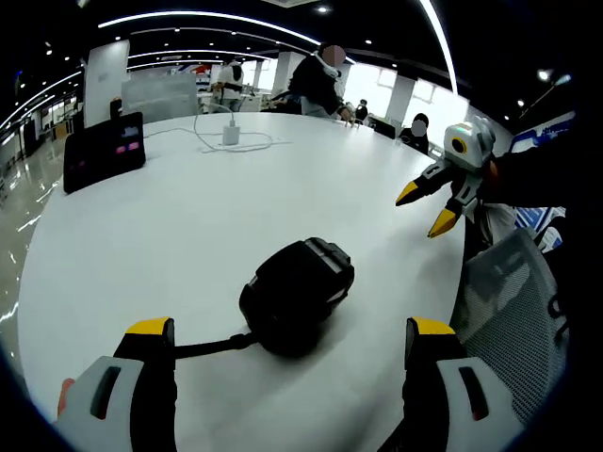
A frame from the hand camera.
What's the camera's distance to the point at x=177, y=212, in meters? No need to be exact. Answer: 0.25 m
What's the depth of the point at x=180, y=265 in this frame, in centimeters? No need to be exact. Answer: 19 cm
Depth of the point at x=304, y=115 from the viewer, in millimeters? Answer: 1344 mm
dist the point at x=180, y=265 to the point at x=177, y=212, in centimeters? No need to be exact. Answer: 10 cm
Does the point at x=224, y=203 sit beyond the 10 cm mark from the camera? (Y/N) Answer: Y
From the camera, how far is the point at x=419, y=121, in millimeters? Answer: 1706 mm
